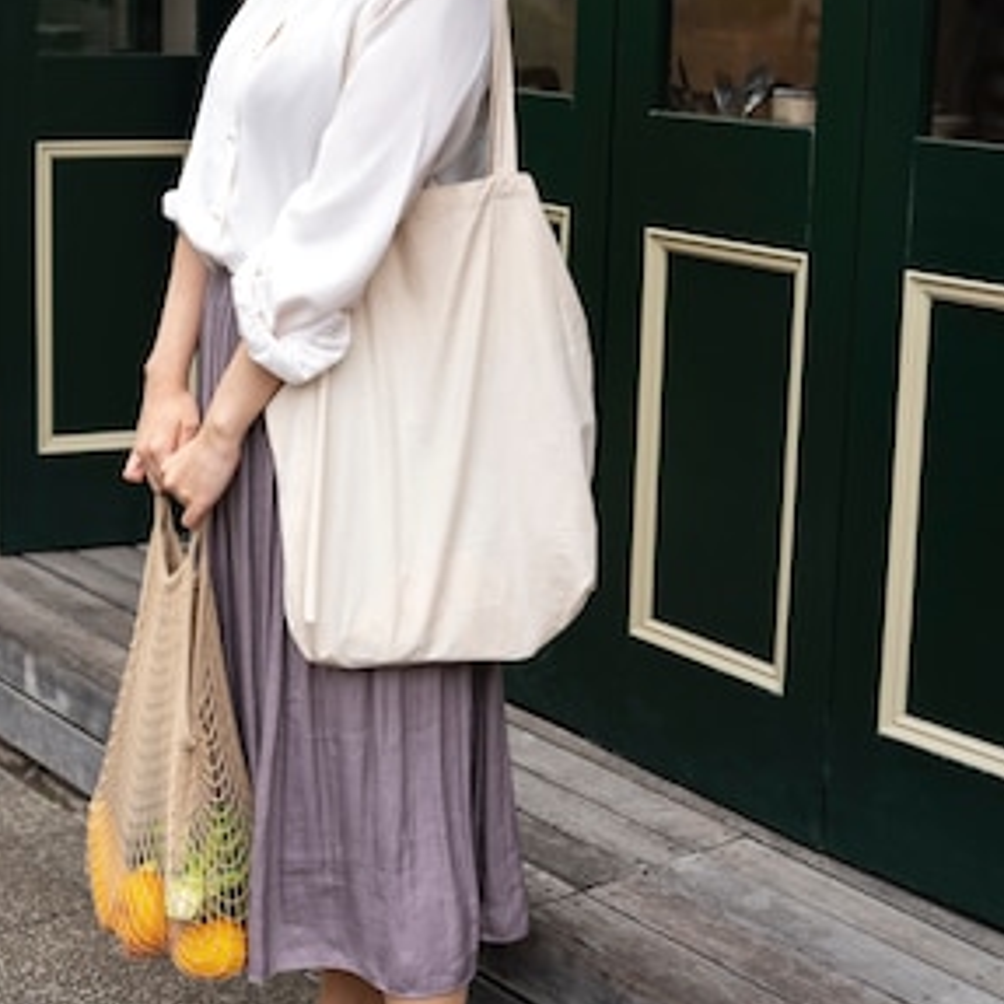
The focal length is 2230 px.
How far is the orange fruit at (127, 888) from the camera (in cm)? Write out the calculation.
Opposite edges: (103, 805), (127, 953)
Physical size ≈ 18.8 cm
Apparent size = √((127 - 103)² + (953 - 805)²) = 150 px
Distance from the camera = focal length × physical size / apparent size = 2230 × 18.8 / 150 = 279.5 cm
